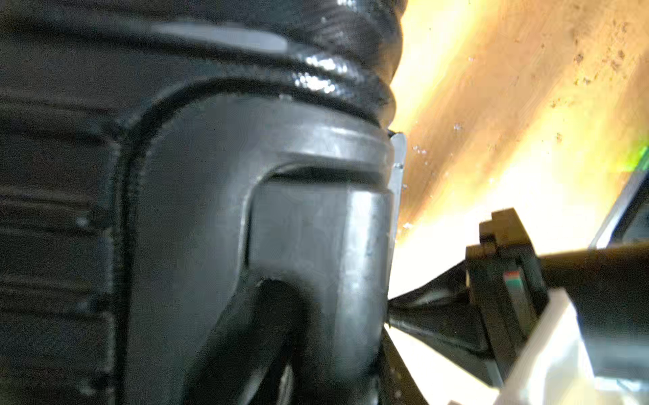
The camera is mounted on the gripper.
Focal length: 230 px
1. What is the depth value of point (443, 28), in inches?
10.5in
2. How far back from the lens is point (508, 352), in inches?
4.6in
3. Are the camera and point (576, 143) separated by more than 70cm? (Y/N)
N
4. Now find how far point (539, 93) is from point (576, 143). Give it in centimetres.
7.3cm
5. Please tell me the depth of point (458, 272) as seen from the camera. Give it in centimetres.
16.5cm
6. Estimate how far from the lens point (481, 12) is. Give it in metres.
0.267m
